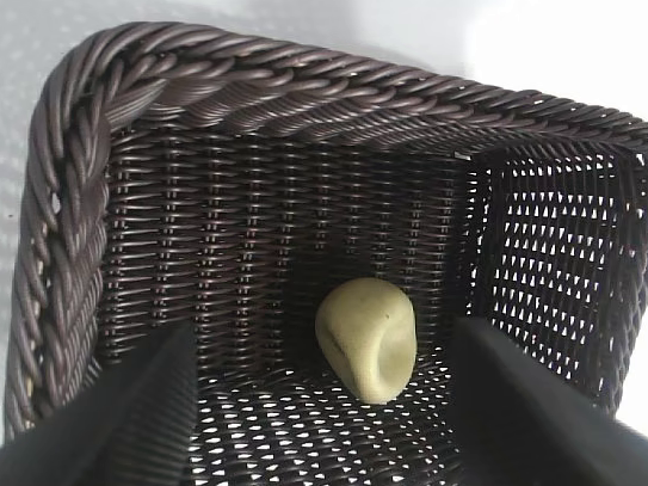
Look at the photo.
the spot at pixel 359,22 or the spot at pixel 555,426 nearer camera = spot at pixel 555,426
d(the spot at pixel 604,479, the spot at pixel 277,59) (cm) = 15.3
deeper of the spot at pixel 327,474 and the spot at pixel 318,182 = spot at pixel 318,182
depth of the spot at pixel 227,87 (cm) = 20.8
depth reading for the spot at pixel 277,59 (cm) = 19.0
